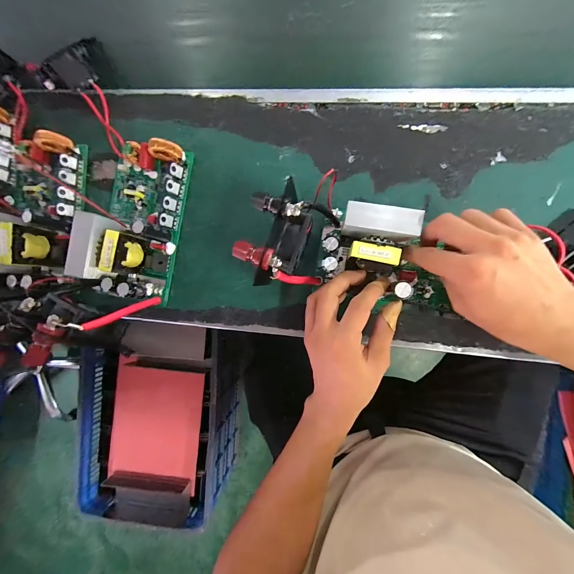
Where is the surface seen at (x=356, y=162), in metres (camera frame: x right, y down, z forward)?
(0.079, -0.142, 0.313)

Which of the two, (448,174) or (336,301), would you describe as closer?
(336,301)

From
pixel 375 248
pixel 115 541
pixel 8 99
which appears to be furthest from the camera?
pixel 115 541

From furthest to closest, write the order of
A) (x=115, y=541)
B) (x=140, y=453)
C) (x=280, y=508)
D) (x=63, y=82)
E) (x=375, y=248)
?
(x=115, y=541) → (x=140, y=453) → (x=63, y=82) → (x=280, y=508) → (x=375, y=248)

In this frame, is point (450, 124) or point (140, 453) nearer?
point (450, 124)

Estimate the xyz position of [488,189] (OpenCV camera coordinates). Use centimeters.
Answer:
(21.7, -10.5, 29.7)

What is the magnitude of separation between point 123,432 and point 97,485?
18.6 cm

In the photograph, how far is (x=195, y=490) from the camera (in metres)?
0.831

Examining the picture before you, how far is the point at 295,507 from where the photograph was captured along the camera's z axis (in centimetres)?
28.9

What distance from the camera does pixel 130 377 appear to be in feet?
2.949

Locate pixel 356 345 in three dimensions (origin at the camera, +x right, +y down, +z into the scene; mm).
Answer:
(63, 53, 250)

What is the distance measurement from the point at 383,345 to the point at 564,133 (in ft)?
0.969

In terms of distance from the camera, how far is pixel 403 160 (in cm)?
30.7

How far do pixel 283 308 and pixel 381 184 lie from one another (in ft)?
0.598

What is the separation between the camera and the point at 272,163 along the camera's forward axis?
1.063 feet

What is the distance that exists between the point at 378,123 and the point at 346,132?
37mm

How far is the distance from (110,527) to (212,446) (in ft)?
2.651

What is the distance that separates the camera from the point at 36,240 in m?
0.325

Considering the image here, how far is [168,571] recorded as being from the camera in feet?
3.940

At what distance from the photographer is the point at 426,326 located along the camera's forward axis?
12.60 inches

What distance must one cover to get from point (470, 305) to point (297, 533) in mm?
289

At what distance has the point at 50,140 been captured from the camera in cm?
31.7

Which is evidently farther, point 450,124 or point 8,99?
point 8,99
